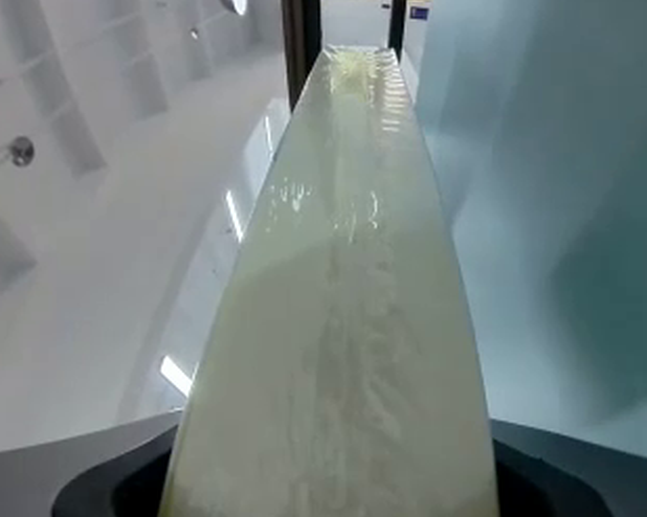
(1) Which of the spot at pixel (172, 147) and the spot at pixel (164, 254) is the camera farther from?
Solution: The spot at pixel (172, 147)
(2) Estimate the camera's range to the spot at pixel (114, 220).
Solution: 2.67 m
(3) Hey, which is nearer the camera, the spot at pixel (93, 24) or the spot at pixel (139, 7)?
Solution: The spot at pixel (93, 24)
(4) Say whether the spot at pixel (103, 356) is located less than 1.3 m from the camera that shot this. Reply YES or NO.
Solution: NO
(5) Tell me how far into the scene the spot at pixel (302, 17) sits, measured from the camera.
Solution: 0.55 m
